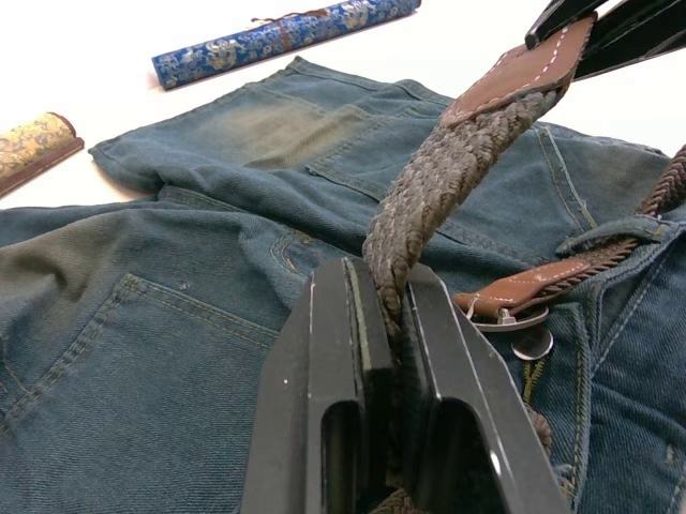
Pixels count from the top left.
Question: Distance of pixel (13, 263) from the lens? In cm, please. Number only.
Answer: 27.4

Question: I need to know: is pixel (494, 334) over 40 centimetres from the camera?
Answer: no

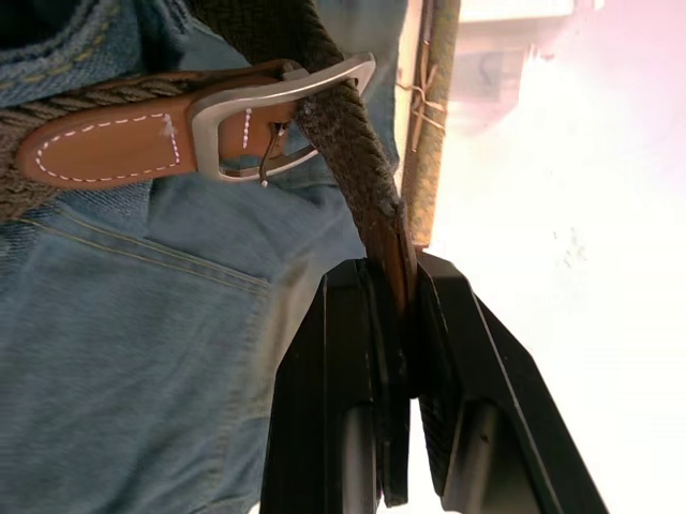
Question: Distance of pixel (377, 240) from the lens? In cm, please. Number only.
Answer: 8.2

Question: I need to know: is pixel (339, 84) over 20 centimetres from the camera?
Answer: no

